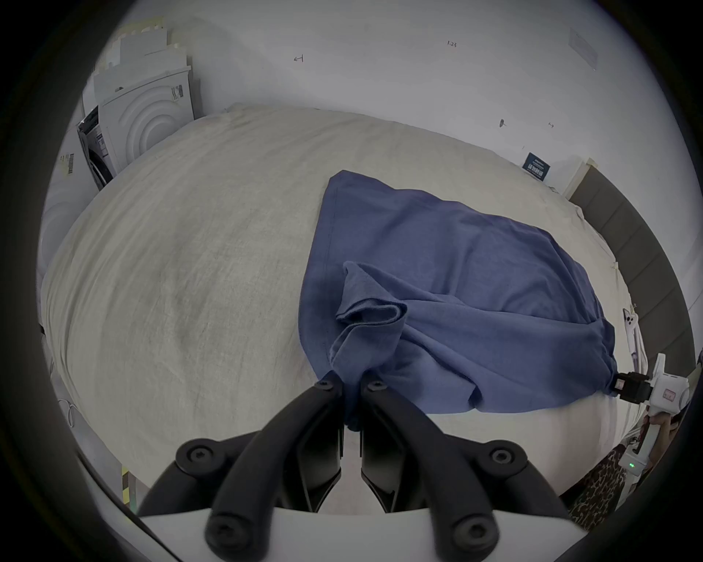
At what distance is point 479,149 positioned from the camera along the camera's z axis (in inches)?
27.63

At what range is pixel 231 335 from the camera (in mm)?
159

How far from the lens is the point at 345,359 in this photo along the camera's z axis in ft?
0.361

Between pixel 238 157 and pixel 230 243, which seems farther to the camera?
pixel 238 157

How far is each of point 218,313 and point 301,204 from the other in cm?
17.2

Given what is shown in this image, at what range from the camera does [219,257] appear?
201 millimetres

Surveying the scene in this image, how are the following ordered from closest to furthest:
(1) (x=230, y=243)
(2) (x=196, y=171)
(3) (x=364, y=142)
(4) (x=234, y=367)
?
1. (4) (x=234, y=367)
2. (1) (x=230, y=243)
3. (2) (x=196, y=171)
4. (3) (x=364, y=142)

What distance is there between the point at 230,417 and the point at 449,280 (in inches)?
9.76

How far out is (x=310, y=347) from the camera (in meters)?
0.161

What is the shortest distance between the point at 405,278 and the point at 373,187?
155 millimetres

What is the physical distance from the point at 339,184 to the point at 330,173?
58 mm

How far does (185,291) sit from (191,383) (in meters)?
0.096

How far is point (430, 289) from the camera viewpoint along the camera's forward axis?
20.6 centimetres

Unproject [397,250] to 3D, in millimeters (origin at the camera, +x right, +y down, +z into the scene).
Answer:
(51, -35, 229)

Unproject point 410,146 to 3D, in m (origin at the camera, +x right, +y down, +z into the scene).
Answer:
(0.158, -0.369, 0.472)

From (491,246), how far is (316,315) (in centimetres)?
26.8

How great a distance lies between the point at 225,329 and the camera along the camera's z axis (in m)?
0.161

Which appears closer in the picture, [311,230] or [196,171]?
[311,230]

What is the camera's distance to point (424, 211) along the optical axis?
27.5 cm

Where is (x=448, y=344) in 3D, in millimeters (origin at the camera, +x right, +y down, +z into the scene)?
(88, 58, 172)

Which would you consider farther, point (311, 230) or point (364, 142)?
point (364, 142)

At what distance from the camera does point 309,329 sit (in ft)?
0.554

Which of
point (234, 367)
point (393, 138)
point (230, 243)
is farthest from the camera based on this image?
point (393, 138)
